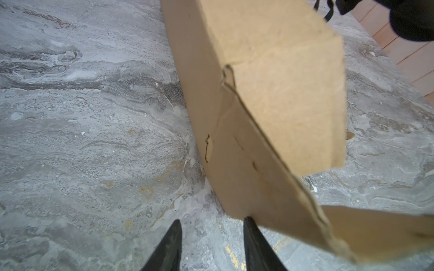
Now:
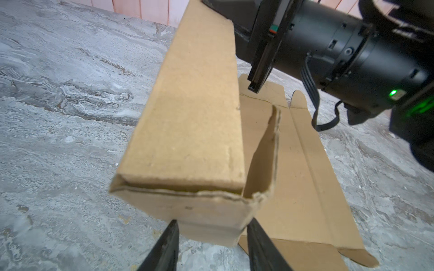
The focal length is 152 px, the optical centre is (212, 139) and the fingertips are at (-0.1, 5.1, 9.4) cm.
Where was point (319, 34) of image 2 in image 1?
out of view
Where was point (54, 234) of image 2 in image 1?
[34, 213]
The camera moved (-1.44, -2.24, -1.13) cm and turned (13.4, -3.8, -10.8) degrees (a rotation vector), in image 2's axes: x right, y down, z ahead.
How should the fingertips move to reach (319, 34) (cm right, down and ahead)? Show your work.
Same point in image 1: out of view, so can't triangulate
Estimated depth ≈ 12.3 cm
Right of the camera ≈ 8.7 cm
Down from the camera ≈ -8.0 cm
From the fingertips = (right, down, depth) - fingertips = (8.7, -8.0, 12.3) - (-0.1, 5.1, 9.4) = (8.8, -13.1, 2.9) cm
Between the fingers? no
